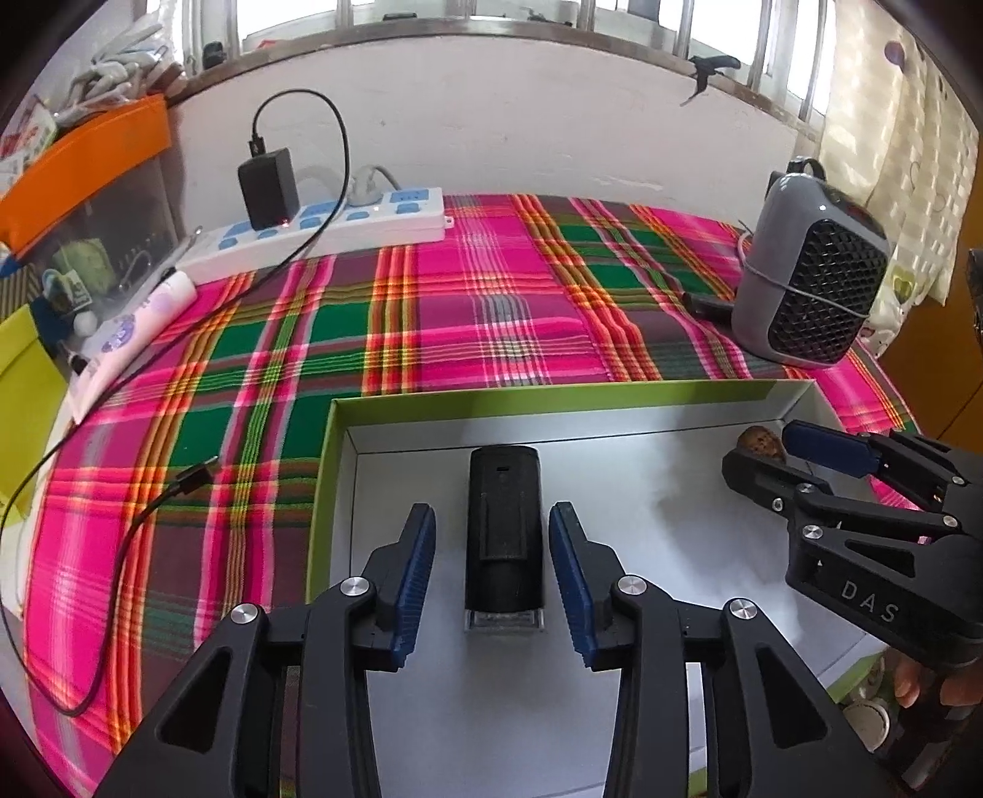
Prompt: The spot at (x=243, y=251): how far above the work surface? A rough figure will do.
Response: It's 2 centimetres up.

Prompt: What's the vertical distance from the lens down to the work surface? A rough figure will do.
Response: It's 13 centimetres up.

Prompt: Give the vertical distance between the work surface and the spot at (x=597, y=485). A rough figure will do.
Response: Its height is 0 centimetres.

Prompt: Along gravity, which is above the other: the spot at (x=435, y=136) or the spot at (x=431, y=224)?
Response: The spot at (x=435, y=136) is higher.

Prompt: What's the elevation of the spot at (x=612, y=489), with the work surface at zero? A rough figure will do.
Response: Its height is 0 centimetres.

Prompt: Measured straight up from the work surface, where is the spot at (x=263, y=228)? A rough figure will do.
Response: It's 3 centimetres up.

